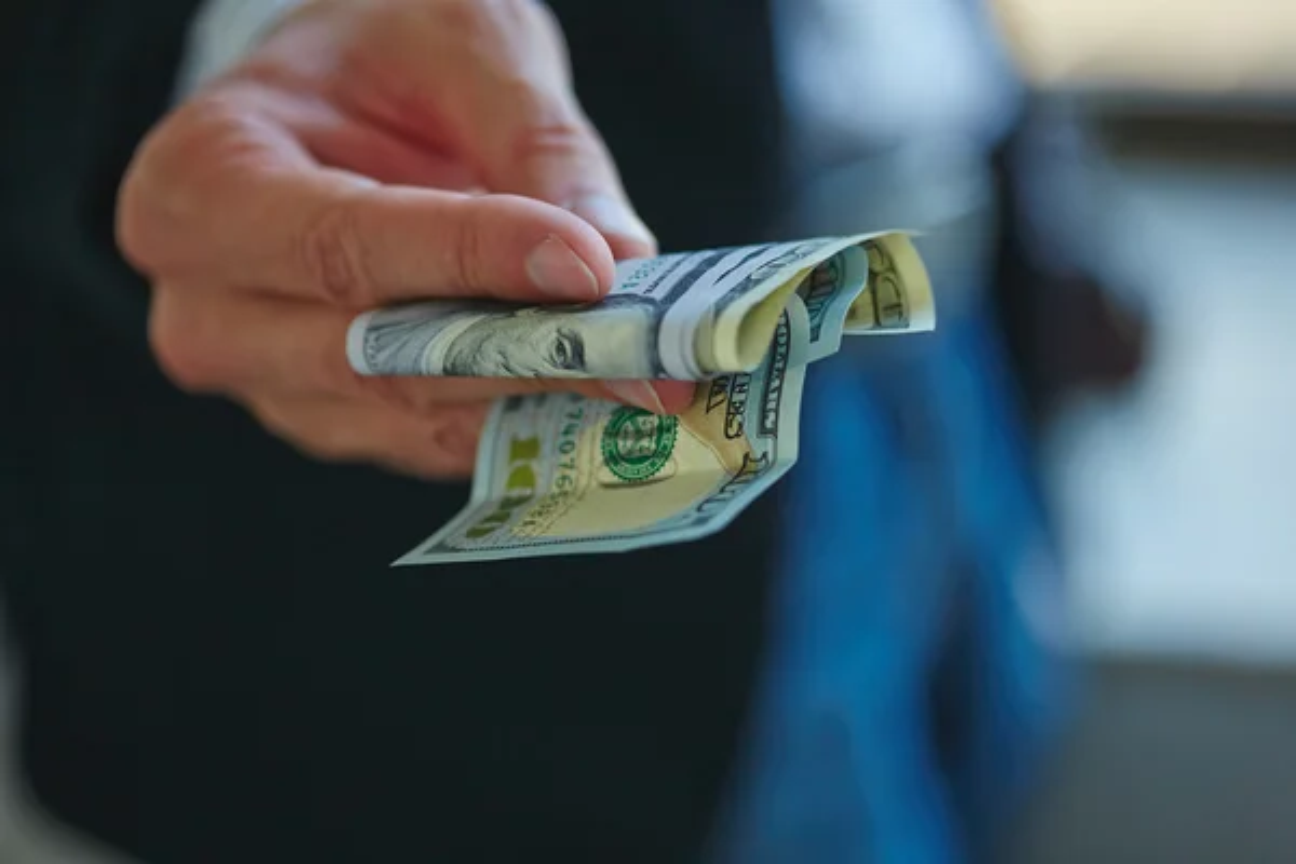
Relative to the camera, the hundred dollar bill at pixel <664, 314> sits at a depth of 36.3 cm.
